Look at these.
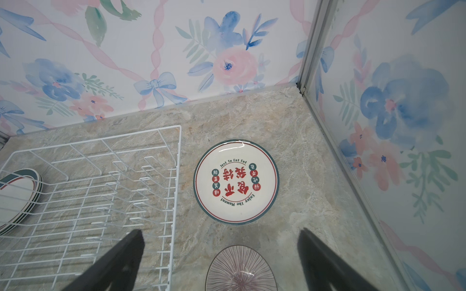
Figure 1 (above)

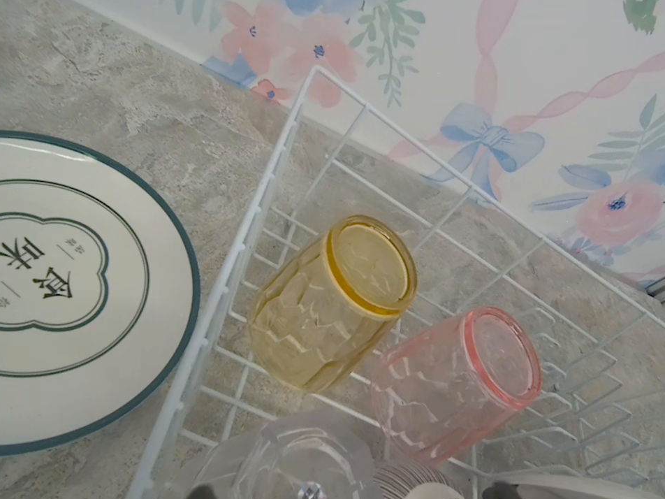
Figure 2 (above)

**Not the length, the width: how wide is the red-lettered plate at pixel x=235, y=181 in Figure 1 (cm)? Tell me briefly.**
The red-lettered plate at pixel x=235, y=181 in Figure 1: about 20cm.

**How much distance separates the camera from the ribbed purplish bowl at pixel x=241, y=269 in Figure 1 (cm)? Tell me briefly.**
Around 30cm.

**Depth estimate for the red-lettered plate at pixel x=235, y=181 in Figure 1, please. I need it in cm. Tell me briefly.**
Depth: 40cm.

